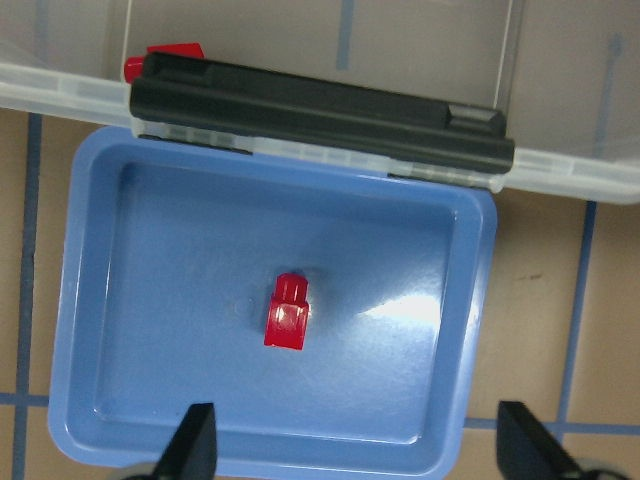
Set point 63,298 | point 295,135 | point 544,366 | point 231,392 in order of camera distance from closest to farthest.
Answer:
point 295,135
point 63,298
point 231,392
point 544,366

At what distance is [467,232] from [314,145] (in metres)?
0.221

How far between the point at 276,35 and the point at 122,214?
19.1 centimetres

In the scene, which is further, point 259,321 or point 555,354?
point 555,354

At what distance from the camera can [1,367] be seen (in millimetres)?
377

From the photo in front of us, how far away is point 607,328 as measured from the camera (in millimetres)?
430

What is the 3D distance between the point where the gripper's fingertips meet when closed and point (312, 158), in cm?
11.9

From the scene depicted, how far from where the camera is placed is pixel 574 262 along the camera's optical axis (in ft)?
1.380

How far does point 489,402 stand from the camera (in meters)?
0.423

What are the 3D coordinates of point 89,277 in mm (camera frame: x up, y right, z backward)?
(-30, -184, -362)

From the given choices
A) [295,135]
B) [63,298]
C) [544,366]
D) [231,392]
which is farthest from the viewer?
[544,366]

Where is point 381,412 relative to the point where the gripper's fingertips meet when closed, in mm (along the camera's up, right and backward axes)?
(-96, 39, -252)

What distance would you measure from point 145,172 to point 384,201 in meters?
0.198

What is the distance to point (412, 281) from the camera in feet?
1.330

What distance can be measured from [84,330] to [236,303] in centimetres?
12.0

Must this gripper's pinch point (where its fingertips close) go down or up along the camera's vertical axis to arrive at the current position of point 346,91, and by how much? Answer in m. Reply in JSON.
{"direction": "up", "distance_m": 0.130}

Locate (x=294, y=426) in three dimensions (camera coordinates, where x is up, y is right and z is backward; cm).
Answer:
(-16.4, -2.6, -40.5)

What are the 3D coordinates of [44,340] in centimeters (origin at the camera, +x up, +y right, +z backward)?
(-8.3, -23.0, -37.9)

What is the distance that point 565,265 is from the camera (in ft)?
1.378

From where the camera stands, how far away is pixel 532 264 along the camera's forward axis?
1.366 ft

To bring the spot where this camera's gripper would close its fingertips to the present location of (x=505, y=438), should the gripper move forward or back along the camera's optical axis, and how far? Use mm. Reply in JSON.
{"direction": "back", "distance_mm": 22}

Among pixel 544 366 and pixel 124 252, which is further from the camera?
pixel 544 366

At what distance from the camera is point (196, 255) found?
38.3 cm

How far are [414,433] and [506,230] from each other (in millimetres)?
200

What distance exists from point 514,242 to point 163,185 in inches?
12.03

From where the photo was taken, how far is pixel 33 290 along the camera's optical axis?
0.374 metres
